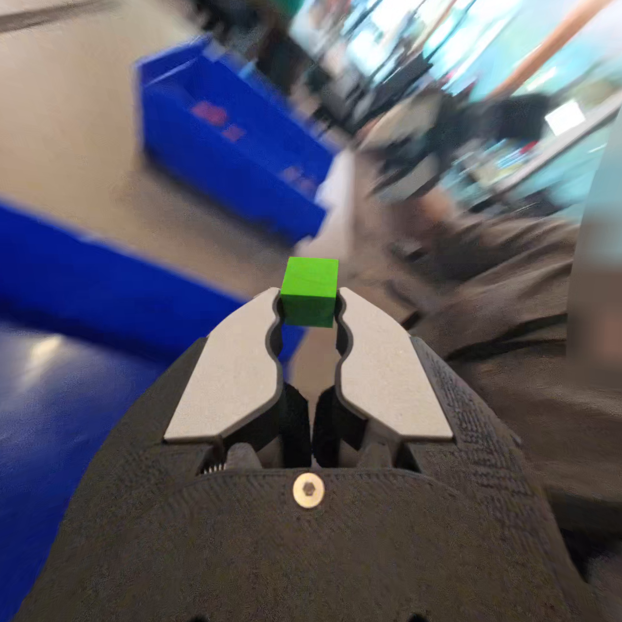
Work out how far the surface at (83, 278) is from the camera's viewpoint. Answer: 7.9 in
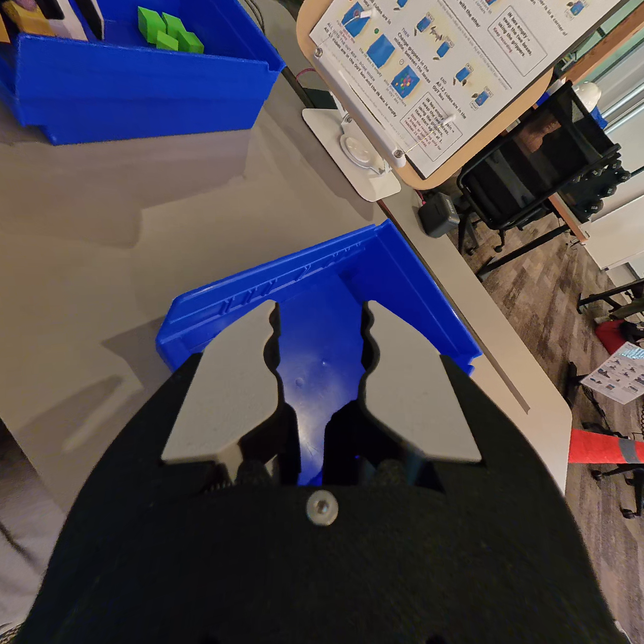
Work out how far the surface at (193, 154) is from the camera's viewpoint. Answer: 14.1 in
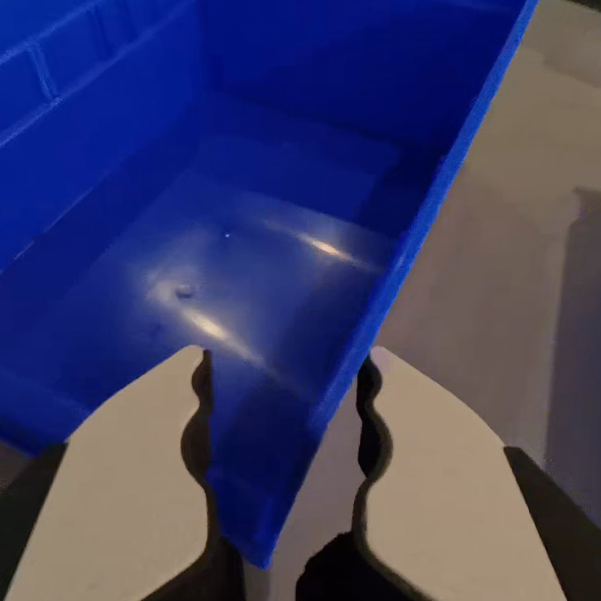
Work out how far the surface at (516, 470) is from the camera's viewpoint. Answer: 3.3 in
